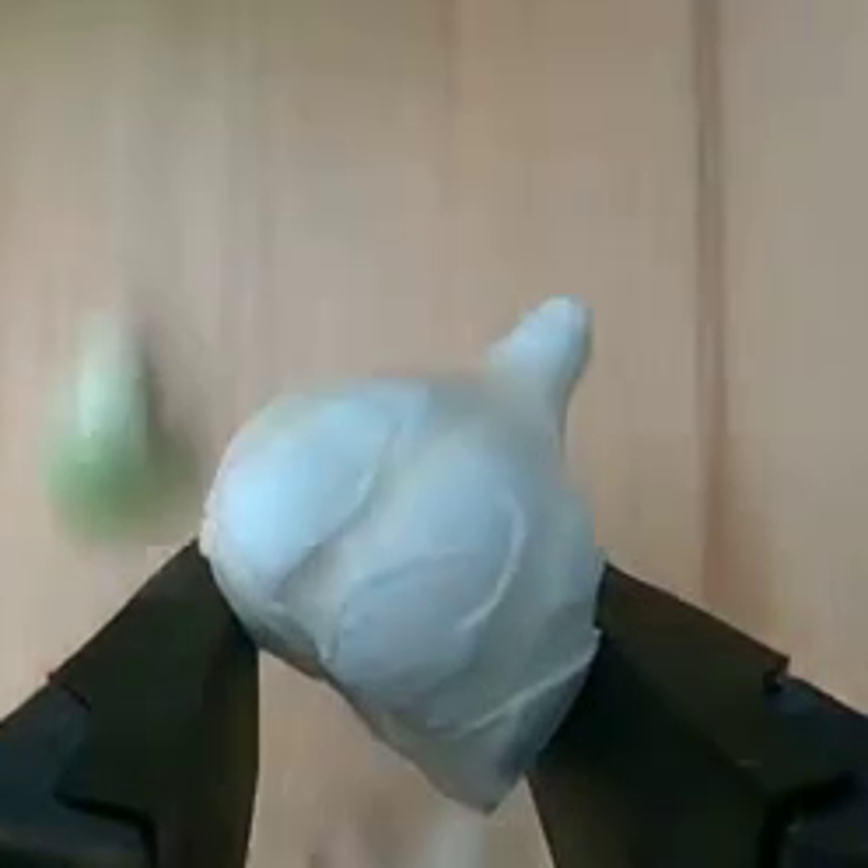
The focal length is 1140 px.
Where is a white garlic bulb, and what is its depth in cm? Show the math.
Pixel: (393, 544)
Edge pixels: (212, 566), (600, 549)
Apparent size = √((600 - 212)² + (566 - 549)²) = 388 px
True size ≈ 2.8 cm
Depth = focal length · true size / apparent size = 1140 · 2.8 / 388 = 8.2 cm
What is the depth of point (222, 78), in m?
0.236
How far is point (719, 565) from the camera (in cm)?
20.9
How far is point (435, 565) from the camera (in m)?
0.075
